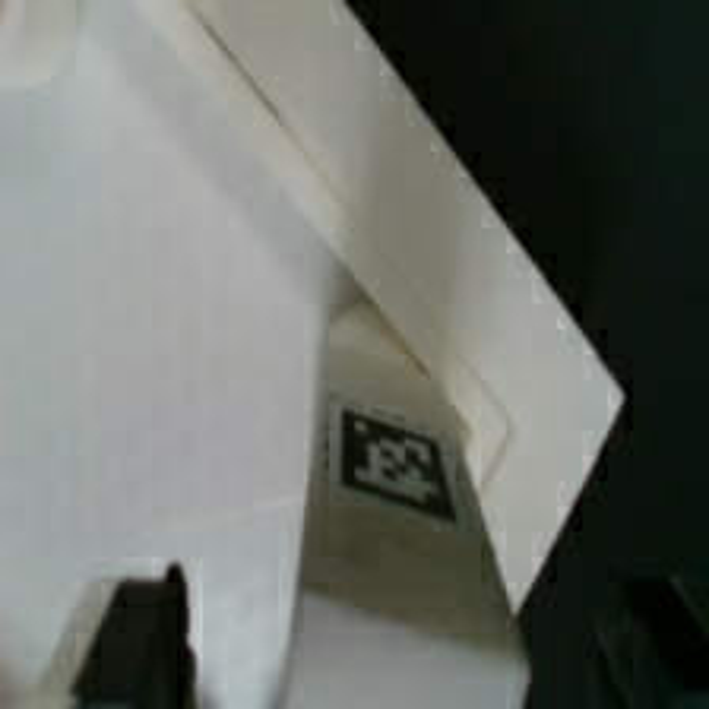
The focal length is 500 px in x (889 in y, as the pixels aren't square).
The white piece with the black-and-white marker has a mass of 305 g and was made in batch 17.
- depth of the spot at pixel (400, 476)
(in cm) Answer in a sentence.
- In this image, the depth of the spot at pixel (400, 476) is roughly 9.0 cm.
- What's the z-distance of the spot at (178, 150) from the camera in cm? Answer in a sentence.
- The spot at (178, 150) sits 14.5 cm from the camera.
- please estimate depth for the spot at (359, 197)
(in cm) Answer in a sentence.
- The spot at (359, 197) lies at roughly 12.0 cm from the camera.
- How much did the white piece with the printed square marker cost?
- Can't tell from the photo
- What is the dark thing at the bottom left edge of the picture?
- A gripper finger
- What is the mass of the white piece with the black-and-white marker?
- The white piece with the marker has a mass of 305 g.
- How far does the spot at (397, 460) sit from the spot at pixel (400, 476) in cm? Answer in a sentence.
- The direct distance between the spot at pixel (400, 476) and the spot at (397, 460) works out to 0.4 cm.
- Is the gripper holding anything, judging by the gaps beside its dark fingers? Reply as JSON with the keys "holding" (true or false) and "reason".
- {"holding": false, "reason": "there are visible gaps between the fingers and the piece between them"}
